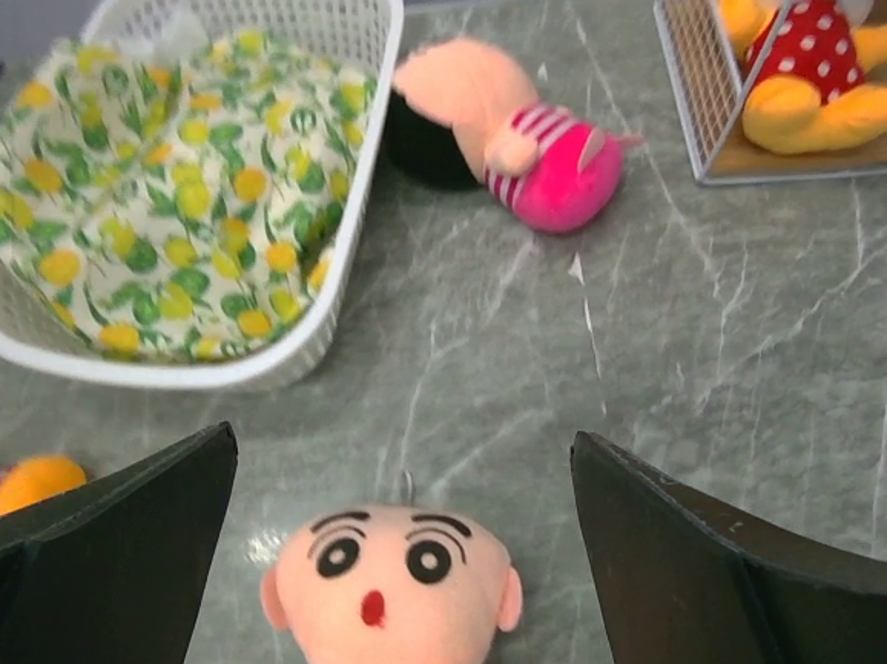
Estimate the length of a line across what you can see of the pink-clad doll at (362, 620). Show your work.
Physical size ≈ 12.5 cm
Endpoints: (269, 620), (519, 620)
Size in the image = 519 − 269 = 250 px
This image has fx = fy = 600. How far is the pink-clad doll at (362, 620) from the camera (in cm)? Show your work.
Distance = focal length × physical size / size in the image = 600 × 12.5 / 250 = 30.0 cm
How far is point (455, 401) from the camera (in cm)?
40.4
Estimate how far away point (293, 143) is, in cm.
40.6
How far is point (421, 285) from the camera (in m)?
0.44
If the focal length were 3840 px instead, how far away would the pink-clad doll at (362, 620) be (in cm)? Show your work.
Distance = focal length × physical size / size in the image = 3840 × 12.5 / 250 = 192.0 cm
